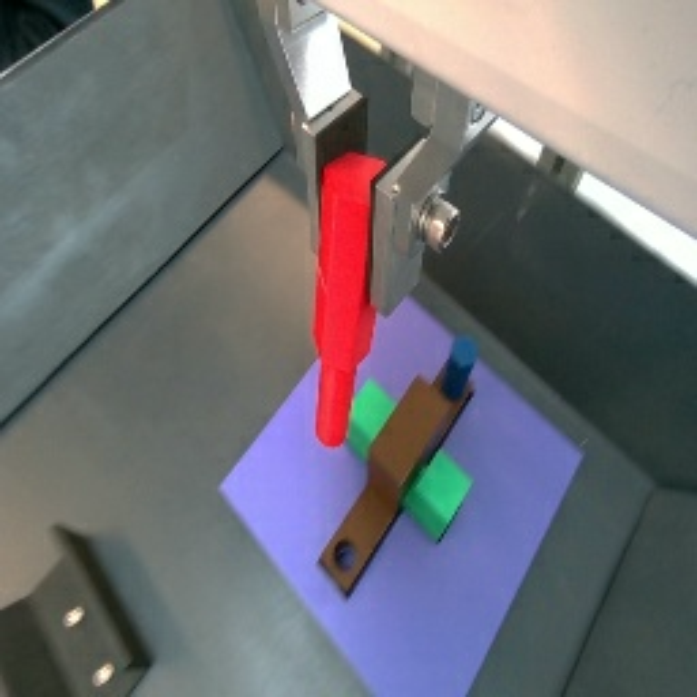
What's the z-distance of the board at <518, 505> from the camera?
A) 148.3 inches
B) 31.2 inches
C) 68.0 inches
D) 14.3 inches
D
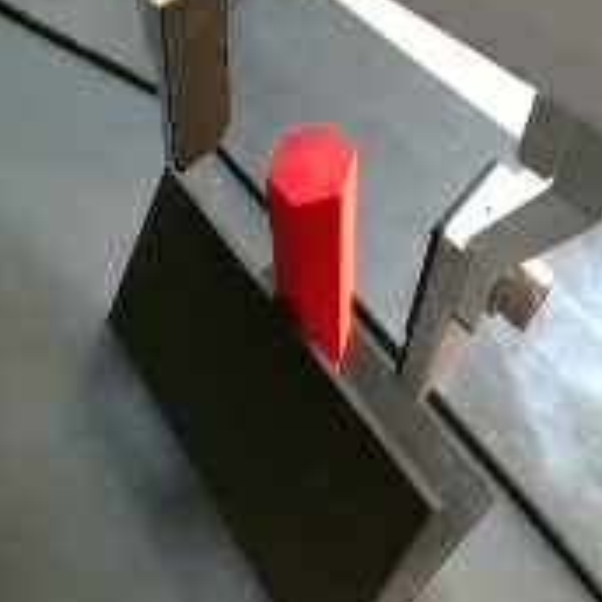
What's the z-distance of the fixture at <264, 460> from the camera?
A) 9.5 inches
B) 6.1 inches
B
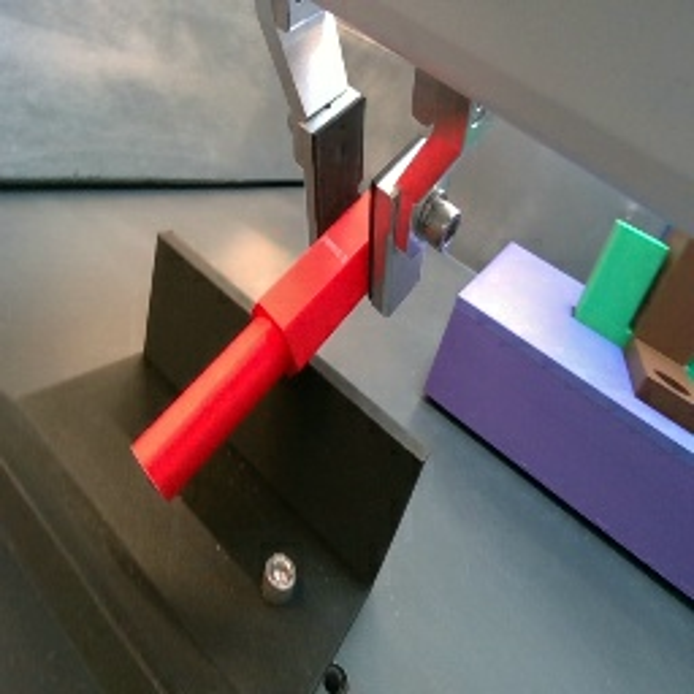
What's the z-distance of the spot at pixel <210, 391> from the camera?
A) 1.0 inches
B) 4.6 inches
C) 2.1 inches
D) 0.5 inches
B
